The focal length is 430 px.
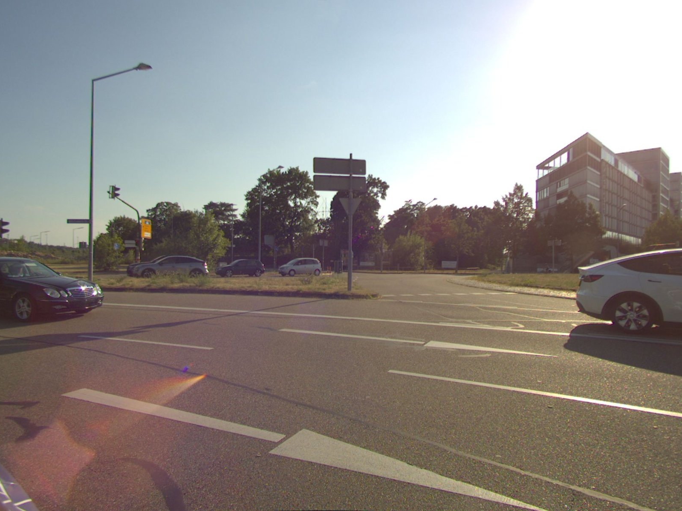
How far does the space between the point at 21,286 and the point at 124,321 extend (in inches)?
96.7

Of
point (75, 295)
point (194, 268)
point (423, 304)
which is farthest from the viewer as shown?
point (194, 268)

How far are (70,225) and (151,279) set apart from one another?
4.38 metres

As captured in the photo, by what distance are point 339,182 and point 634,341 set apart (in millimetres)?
10181

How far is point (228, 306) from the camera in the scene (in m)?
13.1

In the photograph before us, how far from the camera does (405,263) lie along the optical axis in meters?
77.5

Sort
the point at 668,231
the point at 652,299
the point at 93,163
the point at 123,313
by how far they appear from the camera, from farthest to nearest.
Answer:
the point at 668,231 → the point at 93,163 → the point at 123,313 → the point at 652,299

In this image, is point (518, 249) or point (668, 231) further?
point (668, 231)

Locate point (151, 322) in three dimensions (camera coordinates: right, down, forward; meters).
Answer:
(-4.48, 1.55, 9.89)

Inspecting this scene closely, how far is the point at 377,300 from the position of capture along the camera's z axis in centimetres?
1509

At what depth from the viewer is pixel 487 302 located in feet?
48.1

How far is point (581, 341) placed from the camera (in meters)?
7.91

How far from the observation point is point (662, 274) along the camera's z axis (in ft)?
26.7

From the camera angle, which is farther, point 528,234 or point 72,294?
point 528,234

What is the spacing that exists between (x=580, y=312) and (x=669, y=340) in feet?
4.75

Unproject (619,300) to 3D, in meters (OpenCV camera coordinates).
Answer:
(5.30, 0.84, 8.32)

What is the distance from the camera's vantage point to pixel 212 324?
9699mm

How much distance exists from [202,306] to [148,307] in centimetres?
162

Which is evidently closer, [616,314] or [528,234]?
[616,314]

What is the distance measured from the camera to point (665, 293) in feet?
26.2

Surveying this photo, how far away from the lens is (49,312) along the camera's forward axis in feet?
33.1

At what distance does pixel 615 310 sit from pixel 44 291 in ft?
40.6

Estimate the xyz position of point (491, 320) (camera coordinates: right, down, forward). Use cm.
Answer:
(360, 152, 1031)
